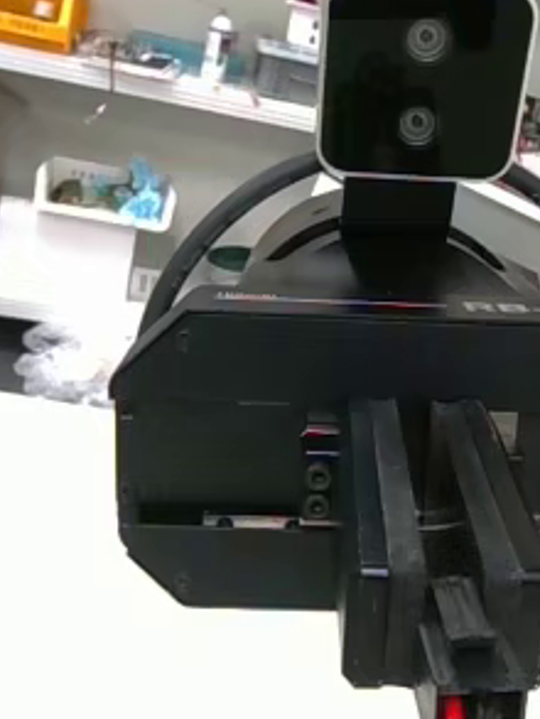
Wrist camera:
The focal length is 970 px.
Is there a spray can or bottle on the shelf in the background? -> Yes, a spray can or bottle stands on the shelf.
Report the depth value at the spot located at [474, 661]. (Unit: metres) A rough figure will do. -> 0.13
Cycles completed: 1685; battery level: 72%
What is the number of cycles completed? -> The number of cycles completed is 1685.
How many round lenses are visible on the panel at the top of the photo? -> Two lenses.
Could you estimate how far the surface at [222, 398] is from the camera? (Unit: metres) A rough figure will do. -> 0.20
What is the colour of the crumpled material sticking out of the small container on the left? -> The crumpled material is light blue.
